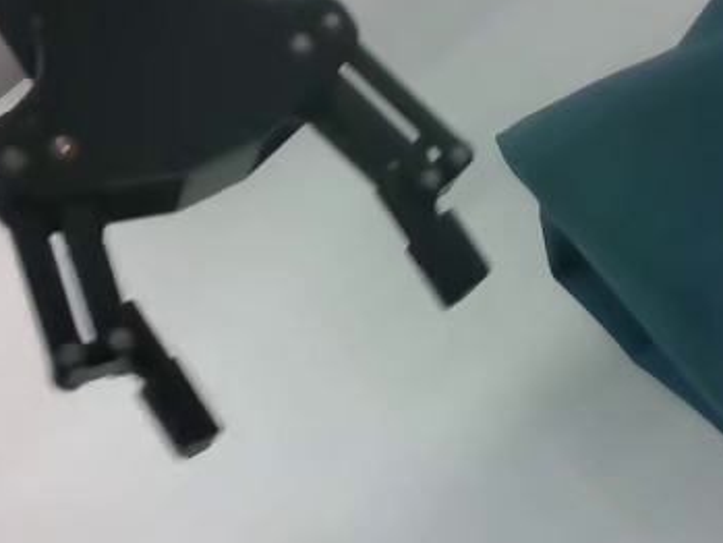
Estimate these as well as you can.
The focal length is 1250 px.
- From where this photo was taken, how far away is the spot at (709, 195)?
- 328 mm or so.
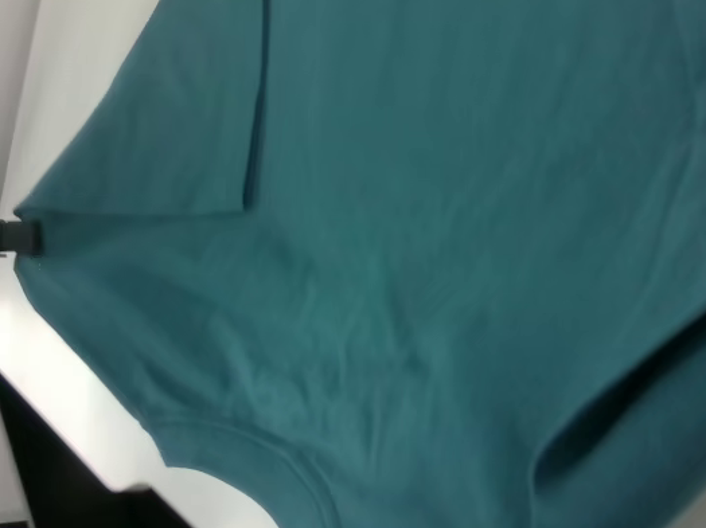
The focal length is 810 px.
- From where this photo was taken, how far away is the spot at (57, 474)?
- 709 mm or so.
